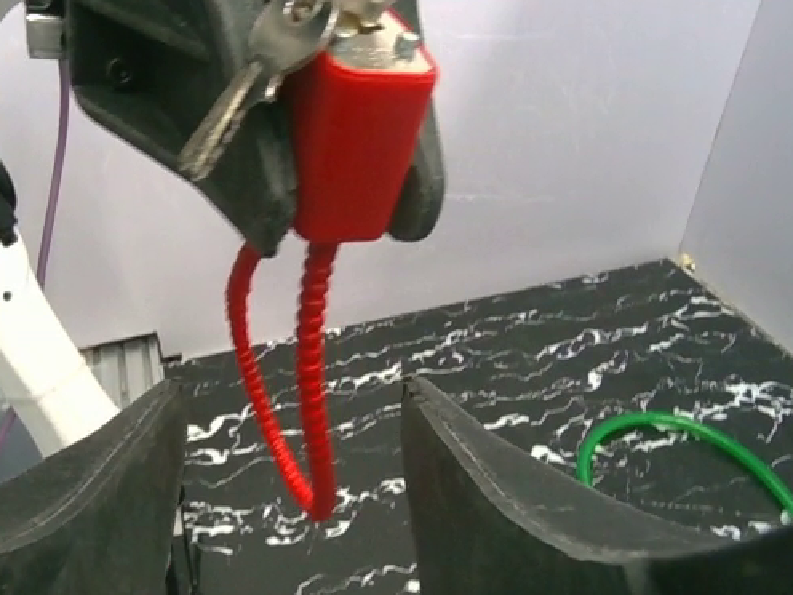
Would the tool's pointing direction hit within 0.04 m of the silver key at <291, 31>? No.
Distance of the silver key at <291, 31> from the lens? 0.096 m.
